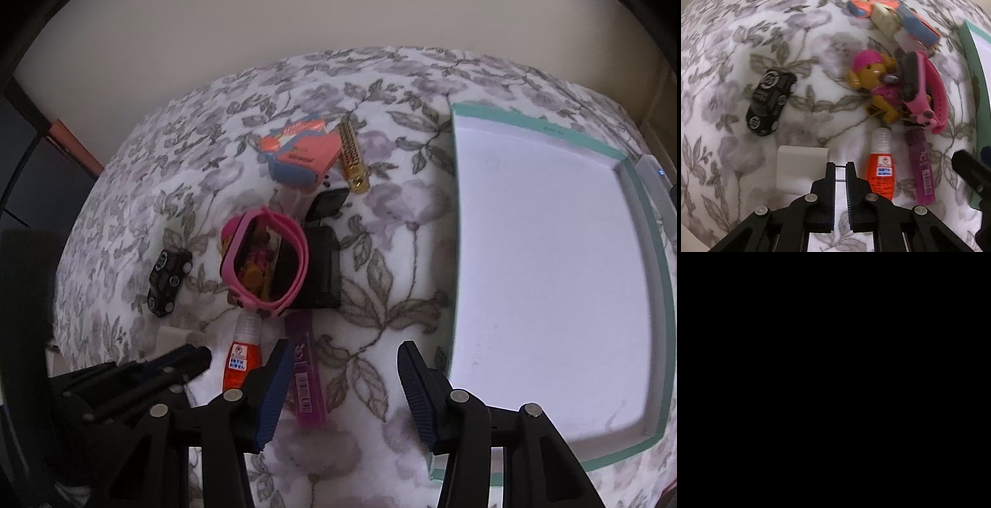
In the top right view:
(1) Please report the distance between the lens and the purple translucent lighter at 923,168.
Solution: 5.2 in
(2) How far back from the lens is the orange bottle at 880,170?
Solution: 5.1 in
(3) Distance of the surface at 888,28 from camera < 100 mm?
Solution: no
